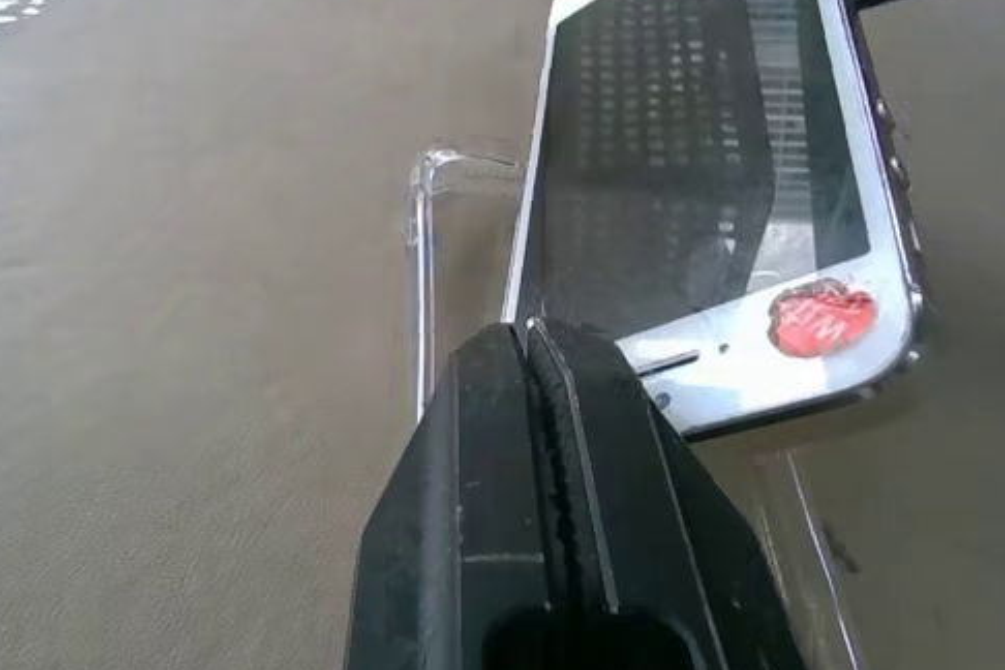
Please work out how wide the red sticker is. 0.011 m.
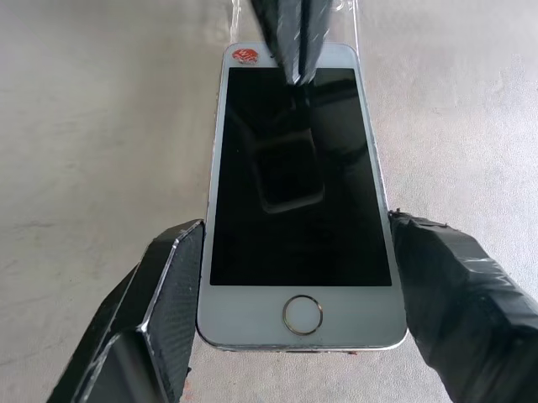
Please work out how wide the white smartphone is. 0.054 m.
